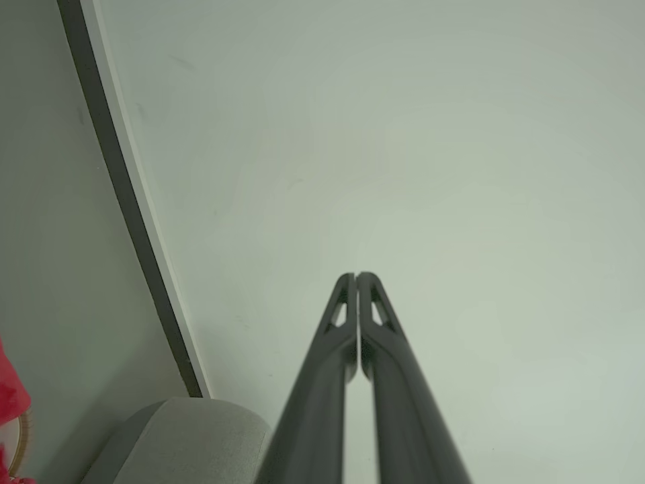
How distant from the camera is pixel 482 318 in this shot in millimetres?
752

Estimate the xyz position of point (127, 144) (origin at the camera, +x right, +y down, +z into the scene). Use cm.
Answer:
(-36.8, -18.4, 64.9)

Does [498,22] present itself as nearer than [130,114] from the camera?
Yes

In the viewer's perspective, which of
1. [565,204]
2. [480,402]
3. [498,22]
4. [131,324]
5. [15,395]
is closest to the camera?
[15,395]

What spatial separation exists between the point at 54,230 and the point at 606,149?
985 millimetres

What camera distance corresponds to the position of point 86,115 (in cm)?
63.1

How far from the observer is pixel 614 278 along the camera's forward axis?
2.170ft

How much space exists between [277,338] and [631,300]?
85.8 centimetres

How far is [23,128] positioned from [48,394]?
16.82 inches

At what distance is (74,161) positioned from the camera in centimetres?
60.8

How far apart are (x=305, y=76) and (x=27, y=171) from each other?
1.509ft

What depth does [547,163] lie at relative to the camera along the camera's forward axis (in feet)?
1.911

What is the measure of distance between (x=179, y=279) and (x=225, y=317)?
14.3cm

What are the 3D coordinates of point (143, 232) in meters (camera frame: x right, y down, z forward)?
(-0.386, -0.019, 0.738)

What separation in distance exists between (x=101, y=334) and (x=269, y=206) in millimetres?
419

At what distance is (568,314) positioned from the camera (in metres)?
0.719

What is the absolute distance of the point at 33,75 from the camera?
52.9 cm

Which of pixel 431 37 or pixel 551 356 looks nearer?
pixel 431 37

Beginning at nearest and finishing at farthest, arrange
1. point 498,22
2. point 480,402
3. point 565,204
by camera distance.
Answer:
point 498,22
point 565,204
point 480,402

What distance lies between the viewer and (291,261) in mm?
738

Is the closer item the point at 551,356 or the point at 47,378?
the point at 47,378

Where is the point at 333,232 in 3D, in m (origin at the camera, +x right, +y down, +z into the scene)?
(0.025, -0.019, 0.695)

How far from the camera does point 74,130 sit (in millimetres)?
609
